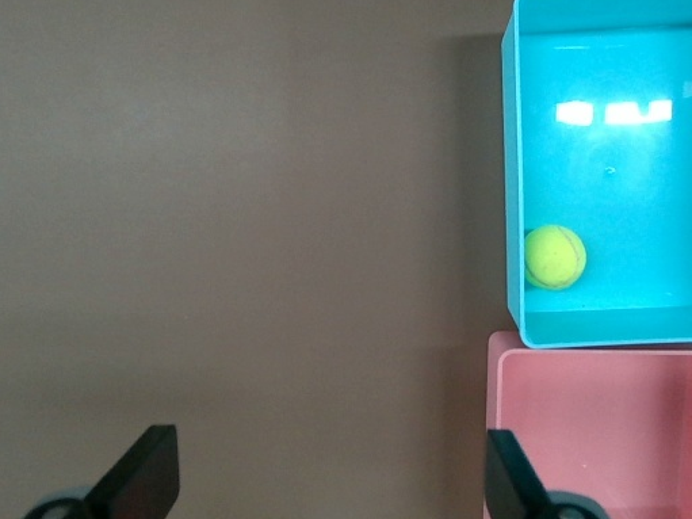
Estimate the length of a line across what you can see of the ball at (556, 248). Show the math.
Physical size ≈ 6.5 cm
Opposite edges: (556, 225), (556, 289)
Size in the image = 289 − 225 = 64 px
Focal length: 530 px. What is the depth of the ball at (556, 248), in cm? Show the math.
Distance from the camera = focal length × physical size ÷ size in the image = 530 × 6.5 ÷ 64 = 53.8 cm
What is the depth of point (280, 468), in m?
0.606
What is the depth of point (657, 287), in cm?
56.7
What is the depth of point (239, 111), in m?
0.570
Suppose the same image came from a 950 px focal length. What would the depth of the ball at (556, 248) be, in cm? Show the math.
Distance from the camera = focal length × physical size ÷ size in the image = 950 × 6.5 ÷ 64 = 96.5 cm
